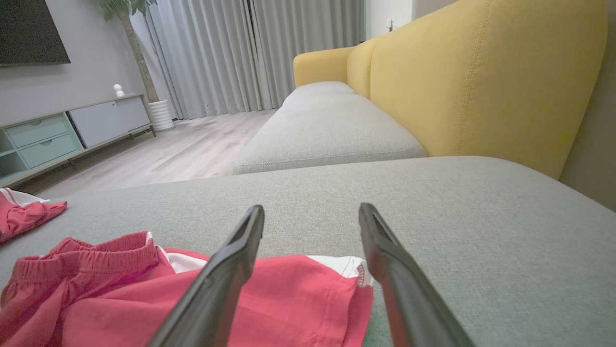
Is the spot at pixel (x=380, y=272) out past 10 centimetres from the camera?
No.

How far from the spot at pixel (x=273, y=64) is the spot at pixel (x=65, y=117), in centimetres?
Roughly 249.1 centimetres.

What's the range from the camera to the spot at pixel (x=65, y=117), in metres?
Roughly 1.797 metres.

